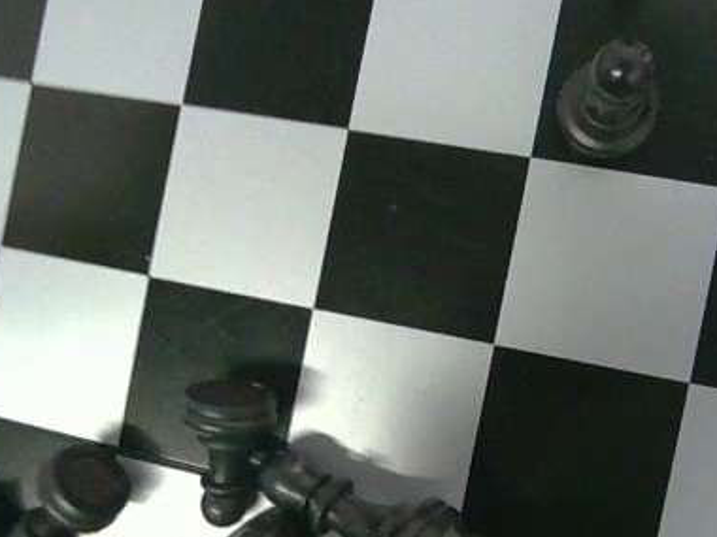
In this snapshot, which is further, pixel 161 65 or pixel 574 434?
pixel 161 65

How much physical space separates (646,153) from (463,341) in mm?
43

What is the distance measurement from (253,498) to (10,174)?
0.253 feet

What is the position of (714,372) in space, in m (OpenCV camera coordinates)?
(0.056, 0.016, 0.113)

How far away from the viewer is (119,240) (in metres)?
0.138

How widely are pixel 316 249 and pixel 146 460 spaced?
0.161 ft

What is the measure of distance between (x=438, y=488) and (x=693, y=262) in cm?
5.5

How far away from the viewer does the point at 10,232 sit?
143 millimetres

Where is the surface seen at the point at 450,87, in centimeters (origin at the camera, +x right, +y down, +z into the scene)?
(1.6, -3.0, 12.7)

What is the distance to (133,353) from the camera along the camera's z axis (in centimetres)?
13.5

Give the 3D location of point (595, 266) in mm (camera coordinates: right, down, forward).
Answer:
(39, 0, 119)

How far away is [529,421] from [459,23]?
68 mm

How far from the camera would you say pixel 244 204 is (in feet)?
0.437

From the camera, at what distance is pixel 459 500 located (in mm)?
120

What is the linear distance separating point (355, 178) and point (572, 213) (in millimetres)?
37

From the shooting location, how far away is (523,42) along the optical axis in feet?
0.408

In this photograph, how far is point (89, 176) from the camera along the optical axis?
141 mm

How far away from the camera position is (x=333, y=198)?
0.129m

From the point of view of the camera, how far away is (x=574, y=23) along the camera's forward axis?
0.123 meters

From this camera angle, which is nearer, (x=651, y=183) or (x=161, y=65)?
(x=651, y=183)

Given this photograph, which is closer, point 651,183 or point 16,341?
point 651,183
